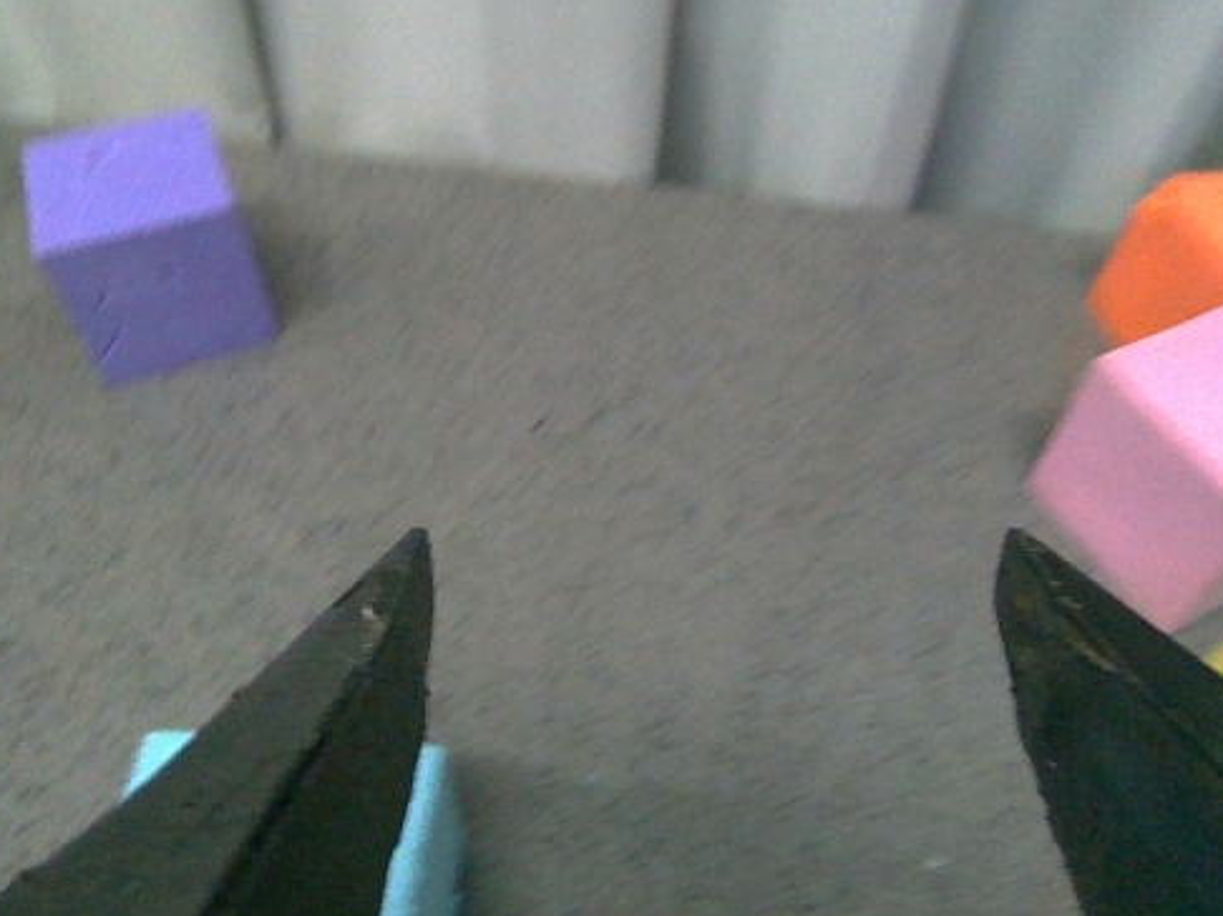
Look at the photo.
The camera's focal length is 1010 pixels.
Determine the length of the block seen at x=137, y=225.
Answer:
8.4 cm
Measure the width of the block seen at x=137, y=225 from the image.
Answer:
5.9 cm
I want to know how far the block seen at x=137, y=225 is from the camera.
Answer:
30.4 cm
